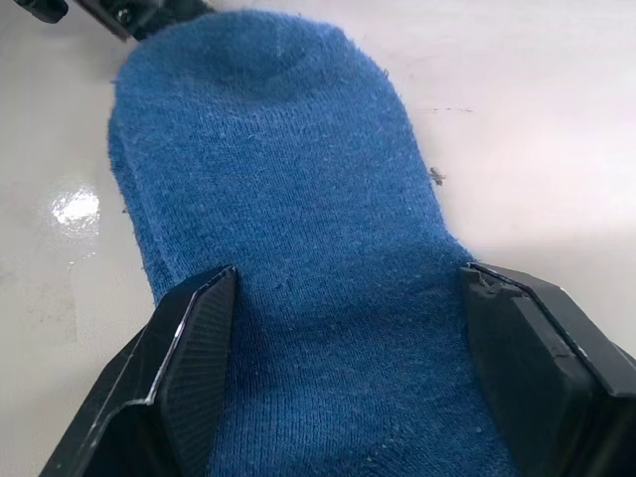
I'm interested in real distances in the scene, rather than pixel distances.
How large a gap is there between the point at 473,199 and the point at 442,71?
0.211 feet

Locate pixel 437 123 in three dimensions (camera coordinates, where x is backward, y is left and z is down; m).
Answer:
(-0.136, -0.043, -0.040)

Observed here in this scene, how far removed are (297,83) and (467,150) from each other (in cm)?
6.0

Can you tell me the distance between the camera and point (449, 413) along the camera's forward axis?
8.4cm

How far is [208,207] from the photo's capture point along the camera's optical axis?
0.102 m

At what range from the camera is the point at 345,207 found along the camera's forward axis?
0.104 metres

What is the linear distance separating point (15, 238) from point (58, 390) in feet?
0.157

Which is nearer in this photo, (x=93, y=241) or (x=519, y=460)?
(x=519, y=460)

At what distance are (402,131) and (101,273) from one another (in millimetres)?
93

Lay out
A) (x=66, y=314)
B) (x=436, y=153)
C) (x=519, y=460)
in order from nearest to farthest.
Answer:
(x=519, y=460) < (x=66, y=314) < (x=436, y=153)

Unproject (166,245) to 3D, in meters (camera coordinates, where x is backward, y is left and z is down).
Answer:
(-0.100, 0.037, 0.002)

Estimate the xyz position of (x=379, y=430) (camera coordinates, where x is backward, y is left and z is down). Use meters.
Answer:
(-0.082, -0.014, 0.041)

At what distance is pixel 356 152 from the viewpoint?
4.34 inches

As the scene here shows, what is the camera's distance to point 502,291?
0.077m

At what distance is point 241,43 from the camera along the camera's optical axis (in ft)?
0.378

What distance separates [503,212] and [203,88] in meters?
0.097

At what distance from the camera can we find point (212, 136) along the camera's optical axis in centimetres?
10.8

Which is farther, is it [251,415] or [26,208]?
[26,208]

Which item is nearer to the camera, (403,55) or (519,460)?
(519,460)

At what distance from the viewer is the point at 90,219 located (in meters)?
0.111

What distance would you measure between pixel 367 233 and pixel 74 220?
0.273ft

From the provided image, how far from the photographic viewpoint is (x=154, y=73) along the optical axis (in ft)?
0.380

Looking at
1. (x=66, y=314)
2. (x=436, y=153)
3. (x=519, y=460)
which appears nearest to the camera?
(x=519, y=460)
